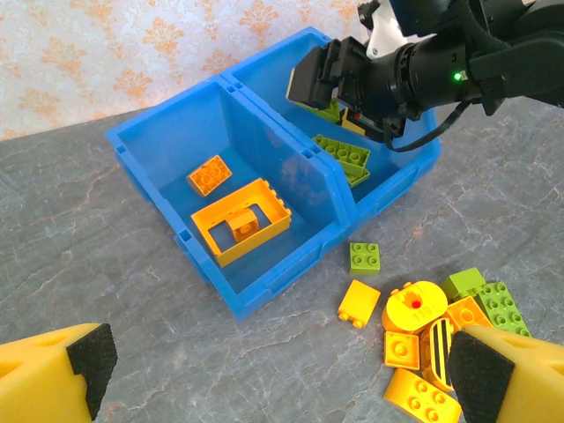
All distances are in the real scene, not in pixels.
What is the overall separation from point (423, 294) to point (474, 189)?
18.9 cm

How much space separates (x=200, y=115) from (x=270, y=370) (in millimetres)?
308

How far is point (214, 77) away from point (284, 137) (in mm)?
133

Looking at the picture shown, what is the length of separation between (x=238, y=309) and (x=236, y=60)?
413mm

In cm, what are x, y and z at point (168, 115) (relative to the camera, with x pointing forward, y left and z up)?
(40.7, 12.8, 11.4)

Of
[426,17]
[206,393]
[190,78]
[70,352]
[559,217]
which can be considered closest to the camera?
[70,352]

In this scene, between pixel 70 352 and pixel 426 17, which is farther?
pixel 426 17

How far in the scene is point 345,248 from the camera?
41.3cm

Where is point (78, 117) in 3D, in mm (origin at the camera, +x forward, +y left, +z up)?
(568, 328, 156)

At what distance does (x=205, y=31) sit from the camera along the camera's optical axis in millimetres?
510

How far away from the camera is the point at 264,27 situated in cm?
52.8

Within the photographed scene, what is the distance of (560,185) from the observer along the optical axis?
0.445 m

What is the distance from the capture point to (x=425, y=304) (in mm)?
340

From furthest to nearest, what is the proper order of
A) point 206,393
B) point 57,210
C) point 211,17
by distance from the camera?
point 211,17 > point 57,210 > point 206,393

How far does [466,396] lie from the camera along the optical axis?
0.086 m

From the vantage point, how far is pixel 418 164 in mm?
403

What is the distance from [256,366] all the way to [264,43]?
46.8 cm

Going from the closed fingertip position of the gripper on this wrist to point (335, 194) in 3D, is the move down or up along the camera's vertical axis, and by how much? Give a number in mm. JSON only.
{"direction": "up", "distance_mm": 53}

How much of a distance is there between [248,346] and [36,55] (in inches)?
19.04

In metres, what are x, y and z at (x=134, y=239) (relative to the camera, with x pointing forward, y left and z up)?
(0.434, 0.180, -0.034)

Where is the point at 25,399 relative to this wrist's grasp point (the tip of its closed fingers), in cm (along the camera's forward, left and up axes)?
(-3.1, 4.7, 0.1)

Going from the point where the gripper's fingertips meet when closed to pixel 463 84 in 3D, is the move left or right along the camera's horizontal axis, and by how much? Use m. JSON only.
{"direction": "right", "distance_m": 0.137}

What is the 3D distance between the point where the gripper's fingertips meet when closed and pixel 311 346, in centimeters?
28.4

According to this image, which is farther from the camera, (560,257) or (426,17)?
(560,257)

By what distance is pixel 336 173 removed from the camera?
33.8cm

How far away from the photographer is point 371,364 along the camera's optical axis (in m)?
0.344

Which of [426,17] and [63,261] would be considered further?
[63,261]
